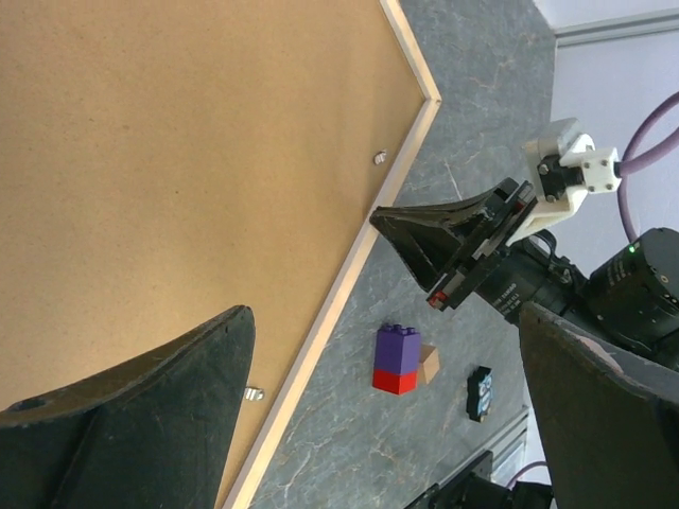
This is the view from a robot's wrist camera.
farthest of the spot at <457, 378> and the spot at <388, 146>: the spot at <457, 378>
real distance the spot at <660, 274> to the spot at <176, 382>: 25.7 cm
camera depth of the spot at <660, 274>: 23.9 cm
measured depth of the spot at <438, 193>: 51.8 cm
